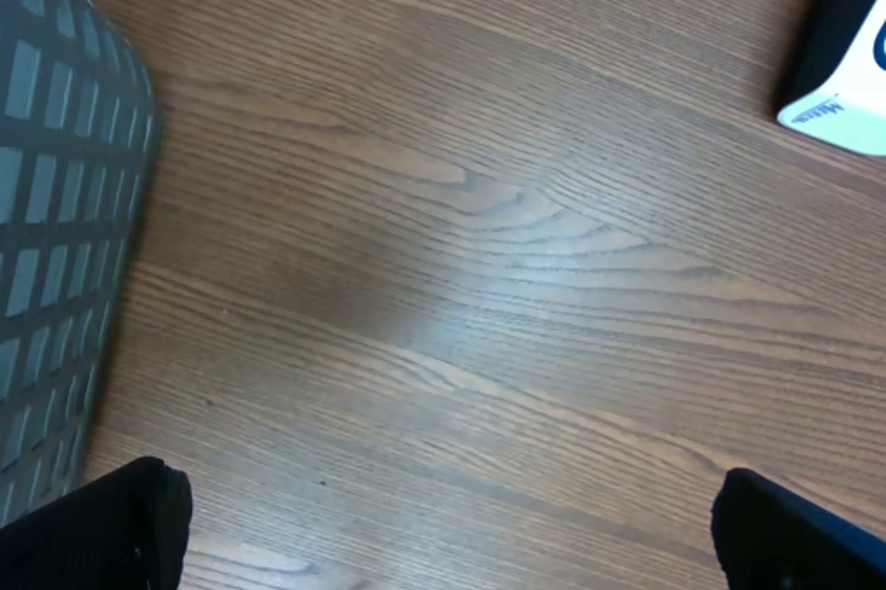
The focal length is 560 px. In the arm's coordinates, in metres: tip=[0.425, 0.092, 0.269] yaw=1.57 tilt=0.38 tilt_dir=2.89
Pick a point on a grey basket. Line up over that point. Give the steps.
Grey basket: pixel (25, 113)
Spot straight below the gripper: (402, 307)
Gap right in the image ≈ -0.131 m
Gap up in the image ≈ 0.085 m
Image right, in the arm's axes = (cos(yaw), sin(yaw)) = (cos(1.57), sin(1.57)) = (0.001, 1.000)
Image up, in the arm's axes = (-sin(yaw), cos(yaw)) = (-1.000, 0.001)
Move = gap right × image right + gap up × image up = -0.131 × (0.001, 1.000) + 0.085 × (-1.000, 0.001) = (-0.085, -0.131) m
Goal = tip + move = (0.425, 0.092) + (-0.085, -0.131) = (0.340, -0.039) m
Distance to move = √((-0.085)² + (-0.131)²) = 0.156 m
Lined up already (within 0.02 m)? 0.156 ≥ 0.02, so no
